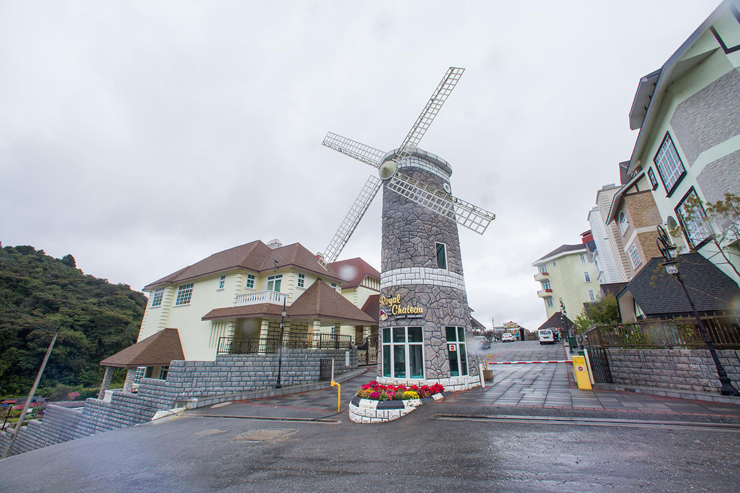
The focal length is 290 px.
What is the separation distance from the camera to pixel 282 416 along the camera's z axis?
11172 millimetres

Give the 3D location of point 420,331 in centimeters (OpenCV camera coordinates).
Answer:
(220, 371, 1271)

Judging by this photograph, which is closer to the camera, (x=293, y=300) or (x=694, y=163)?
(x=694, y=163)

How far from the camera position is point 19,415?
29406 millimetres

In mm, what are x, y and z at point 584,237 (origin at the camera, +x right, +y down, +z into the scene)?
(32900, -1369, 44438)

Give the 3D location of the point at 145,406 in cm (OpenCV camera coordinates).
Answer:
(-1108, 789, 1430)

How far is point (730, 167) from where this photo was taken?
11.0 meters

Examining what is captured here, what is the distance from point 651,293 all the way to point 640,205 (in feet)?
32.3

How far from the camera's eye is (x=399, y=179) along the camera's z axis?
1488 centimetres

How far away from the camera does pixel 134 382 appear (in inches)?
909

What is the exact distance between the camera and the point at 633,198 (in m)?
20.7

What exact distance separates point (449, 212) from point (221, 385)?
571 inches

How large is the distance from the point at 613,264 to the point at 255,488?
3822cm

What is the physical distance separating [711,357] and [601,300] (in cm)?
1607

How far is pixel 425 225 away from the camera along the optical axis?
46.5ft

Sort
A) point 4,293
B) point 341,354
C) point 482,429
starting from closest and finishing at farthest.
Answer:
point 482,429
point 341,354
point 4,293

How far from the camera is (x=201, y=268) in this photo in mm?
25641

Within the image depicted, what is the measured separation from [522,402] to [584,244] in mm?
46298

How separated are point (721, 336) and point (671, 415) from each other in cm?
499

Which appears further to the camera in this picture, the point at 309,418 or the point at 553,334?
the point at 553,334

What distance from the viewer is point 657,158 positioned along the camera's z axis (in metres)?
15.8

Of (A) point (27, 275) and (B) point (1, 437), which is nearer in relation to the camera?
(B) point (1, 437)

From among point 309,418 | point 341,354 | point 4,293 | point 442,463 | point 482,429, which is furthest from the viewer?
point 4,293
